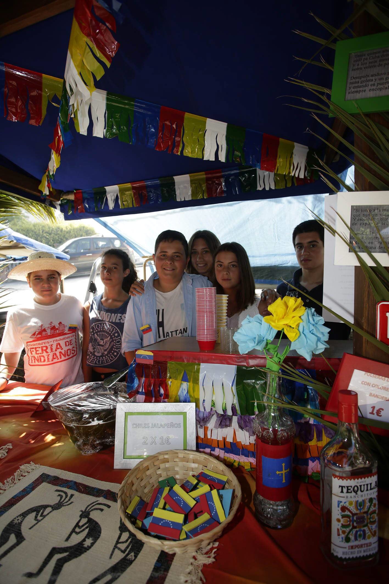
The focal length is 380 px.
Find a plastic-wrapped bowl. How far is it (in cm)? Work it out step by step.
Location: (89, 413)
Edge pixels: (88, 383), (90, 453)
Size in the image = sqrt((90 - 88)^2 + (453 - 383)^2) = 70 px
Real size: about 18.0 cm
Distance from the camera = focal length * real size / size in the image = 380 * 18.0 / 70 = 97.7 cm
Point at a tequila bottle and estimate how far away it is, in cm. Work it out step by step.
Location: (348, 493)
Edge pixels: (344, 389), (350, 566)
Size in the image = sqrt((350 - 344)^2 + (566 - 389)^2) = 177 px
Real size: about 29.3 cm
Distance from the camera = focal length * real size / size in the image = 380 * 29.3 / 177 = 62.9 cm
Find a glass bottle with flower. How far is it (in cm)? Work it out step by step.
Location: (274, 415)
Edge pixels: (269, 525), (286, 296)
Size in the image = sqrt((286 - 269)^2 + (525 - 296)^2) = 230 px
Real size: about 44.2 cm
Distance from the camera = focal length * real size / size in the image = 380 * 44.2 / 230 = 73.0 cm
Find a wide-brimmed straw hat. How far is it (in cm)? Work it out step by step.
Location: (41, 264)
Edge pixels: (10, 270), (74, 266)
Size in the image = sqrt((74 - 10)^2 + (270 - 266)^2) = 64 px
Real size: about 32.7 cm
Distance from the camera = focal length * real size / size in the image = 380 * 32.7 / 64 = 194.2 cm
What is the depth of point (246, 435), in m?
0.904
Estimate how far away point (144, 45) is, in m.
1.264
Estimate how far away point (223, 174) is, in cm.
240.1
